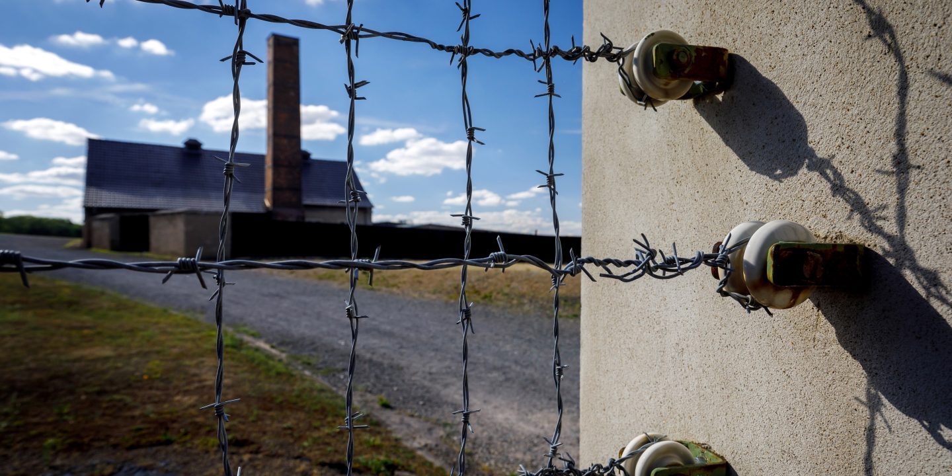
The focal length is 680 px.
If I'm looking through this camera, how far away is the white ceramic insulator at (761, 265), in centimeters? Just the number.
57.6
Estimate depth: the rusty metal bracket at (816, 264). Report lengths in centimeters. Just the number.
56.8
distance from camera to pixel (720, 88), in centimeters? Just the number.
60.7
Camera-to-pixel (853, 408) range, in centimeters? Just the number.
57.3
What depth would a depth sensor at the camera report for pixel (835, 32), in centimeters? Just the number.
57.9
